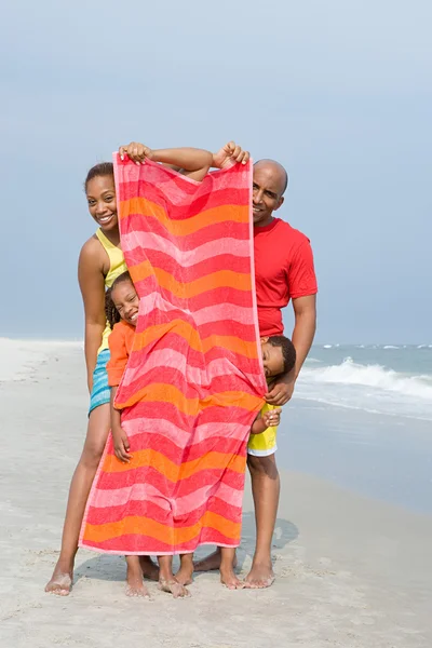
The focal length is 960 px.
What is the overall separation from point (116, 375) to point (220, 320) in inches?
23.5

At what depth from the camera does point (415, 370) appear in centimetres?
2808

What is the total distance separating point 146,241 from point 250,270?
51 centimetres

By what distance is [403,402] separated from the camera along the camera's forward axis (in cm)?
1547

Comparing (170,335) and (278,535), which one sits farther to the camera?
(278,535)

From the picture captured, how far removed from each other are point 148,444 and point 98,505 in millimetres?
353

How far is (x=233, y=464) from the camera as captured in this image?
455 cm

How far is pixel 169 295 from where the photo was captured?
4.50 m

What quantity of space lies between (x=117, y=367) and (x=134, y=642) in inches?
48.1

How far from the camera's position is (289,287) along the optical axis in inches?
186

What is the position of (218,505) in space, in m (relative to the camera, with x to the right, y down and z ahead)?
(0.01, 0.86, 4.57)

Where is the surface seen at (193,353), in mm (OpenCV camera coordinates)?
(-103, 138, 4480)

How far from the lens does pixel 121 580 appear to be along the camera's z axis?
14.9ft

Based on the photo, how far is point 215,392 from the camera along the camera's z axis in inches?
179

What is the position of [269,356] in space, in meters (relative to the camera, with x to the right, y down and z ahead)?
(0.25, 0.15, 4.53)

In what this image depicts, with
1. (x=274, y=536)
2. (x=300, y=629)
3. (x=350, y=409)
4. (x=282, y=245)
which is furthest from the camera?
(x=350, y=409)

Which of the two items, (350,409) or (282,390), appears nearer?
(282,390)

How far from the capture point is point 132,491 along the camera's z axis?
14.3 ft

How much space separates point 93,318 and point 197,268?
0.55m

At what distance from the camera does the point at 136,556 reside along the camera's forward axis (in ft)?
14.2

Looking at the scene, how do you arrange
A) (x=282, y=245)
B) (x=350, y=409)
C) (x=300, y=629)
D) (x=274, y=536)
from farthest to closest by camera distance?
(x=350, y=409) → (x=274, y=536) → (x=282, y=245) → (x=300, y=629)

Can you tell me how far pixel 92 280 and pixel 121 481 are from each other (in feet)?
3.03
